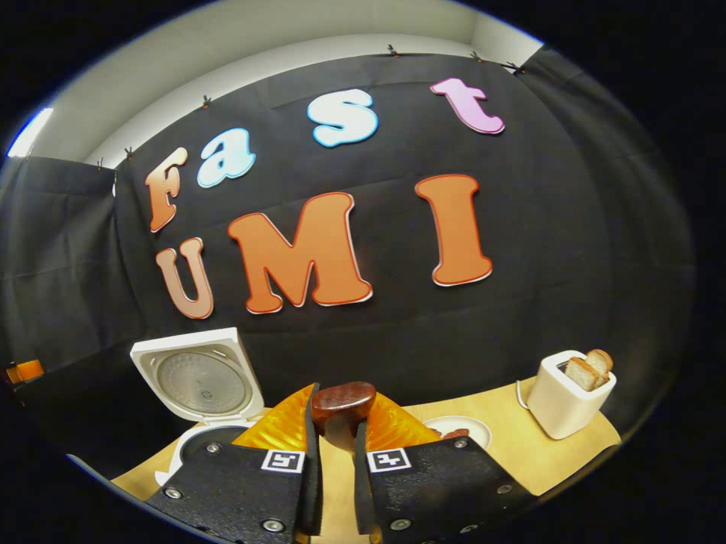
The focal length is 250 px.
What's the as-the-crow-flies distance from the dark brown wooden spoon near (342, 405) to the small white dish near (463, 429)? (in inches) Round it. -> The estimated distance from the small white dish near (463, 429) to the dark brown wooden spoon near (342, 405) is 21 inches.
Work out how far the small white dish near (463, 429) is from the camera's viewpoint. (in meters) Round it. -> Relative to the camera, the small white dish near (463, 429) sits at a depth of 0.41 meters.
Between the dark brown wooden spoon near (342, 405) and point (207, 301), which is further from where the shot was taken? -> Comparing point (207, 301) with the dark brown wooden spoon near (342, 405), the object at greater depth is point (207, 301).
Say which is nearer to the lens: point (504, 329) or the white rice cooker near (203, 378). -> Measured from the camera, the closer of point (504, 329) and the white rice cooker near (203, 378) is the white rice cooker near (203, 378).
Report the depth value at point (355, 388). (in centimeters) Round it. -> In camera coordinates, point (355, 388) has a depth of 11 centimeters.
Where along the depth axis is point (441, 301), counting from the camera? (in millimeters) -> The distance between the lens and point (441, 301) is 580 millimeters.
